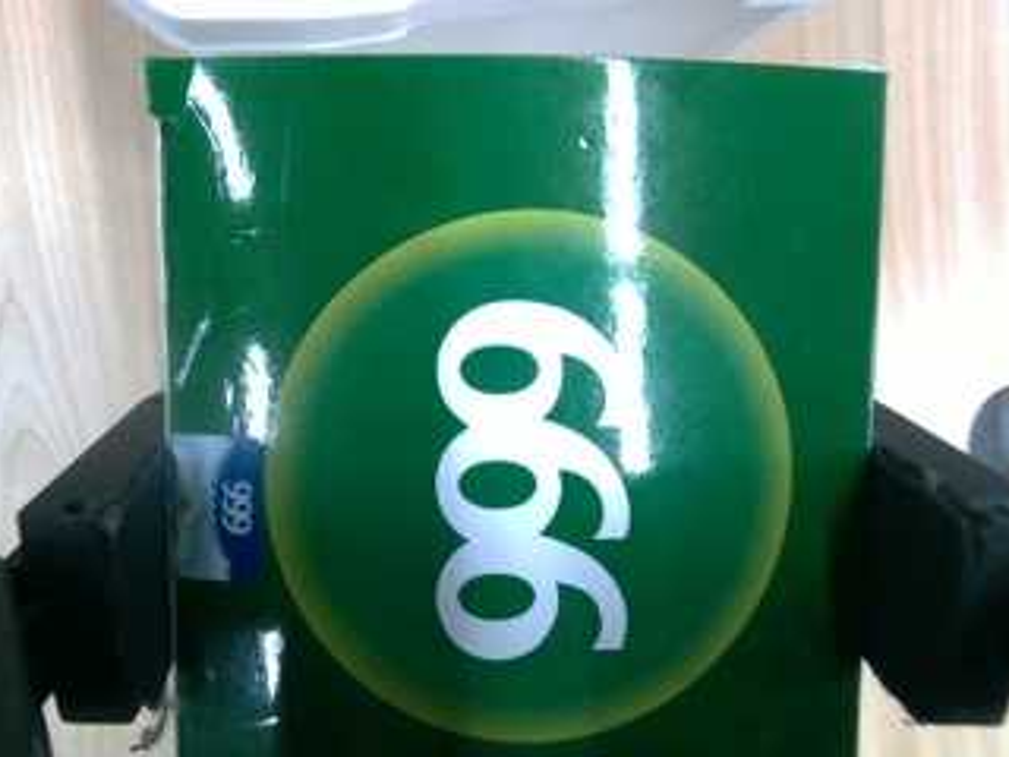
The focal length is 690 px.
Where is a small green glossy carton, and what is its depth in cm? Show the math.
Pixel: (521, 260)
Opposite edges: (171, 405), (868, 405)
Apparent span = 868 − 171 = 697 px
True span ≈ 7.7 cm
Distance from the camera = focal length × true span ÷ apparent span = 690 × 7.7 ÷ 697 = 7.6 cm
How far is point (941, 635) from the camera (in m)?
0.07
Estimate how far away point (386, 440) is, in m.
0.07
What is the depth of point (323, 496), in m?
0.07
